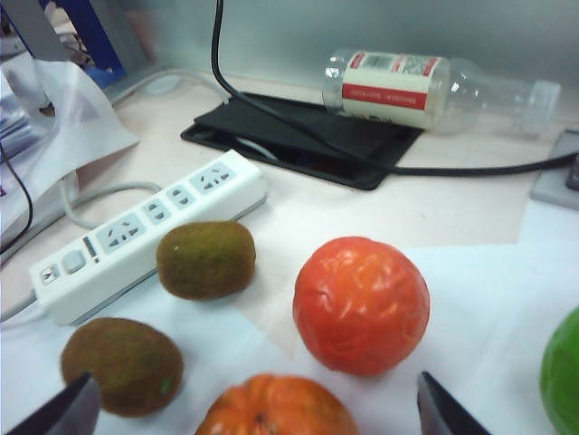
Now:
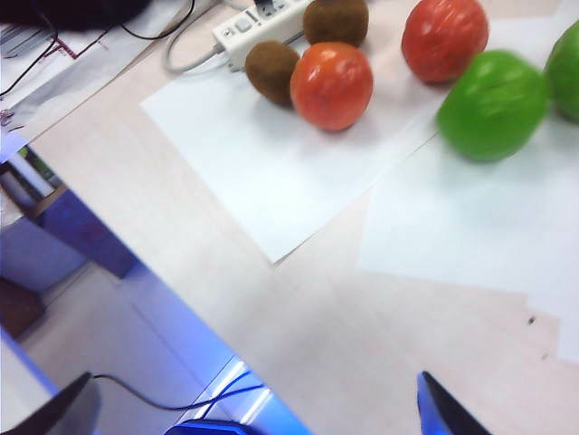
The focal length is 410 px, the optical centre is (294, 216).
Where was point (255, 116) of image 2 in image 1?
hidden
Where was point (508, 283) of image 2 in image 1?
out of view
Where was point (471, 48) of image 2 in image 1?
[403, 342]
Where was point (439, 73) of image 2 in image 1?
[357, 375]
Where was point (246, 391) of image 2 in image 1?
out of view
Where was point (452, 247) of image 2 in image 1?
out of view
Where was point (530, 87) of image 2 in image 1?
out of view
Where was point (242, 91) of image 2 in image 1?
hidden
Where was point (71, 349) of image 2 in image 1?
out of view
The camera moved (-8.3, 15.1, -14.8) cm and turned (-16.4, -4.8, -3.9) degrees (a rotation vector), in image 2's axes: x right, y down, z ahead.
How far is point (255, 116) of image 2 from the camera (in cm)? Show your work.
Match in image 1: hidden, so can't triangulate
Depth ≈ 44.8 cm
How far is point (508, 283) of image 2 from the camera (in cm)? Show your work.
Match in image 1: out of view, so can't triangulate
Depth ≈ 29.5 cm
